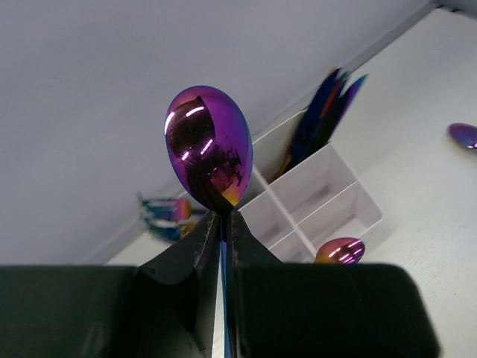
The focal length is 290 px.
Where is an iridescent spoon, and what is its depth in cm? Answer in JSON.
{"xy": [343, 250], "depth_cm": 30.6}
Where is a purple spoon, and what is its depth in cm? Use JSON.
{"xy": [464, 133], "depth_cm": 41.6}
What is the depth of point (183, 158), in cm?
11.8
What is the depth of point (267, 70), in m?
0.448
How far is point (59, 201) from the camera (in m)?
0.374
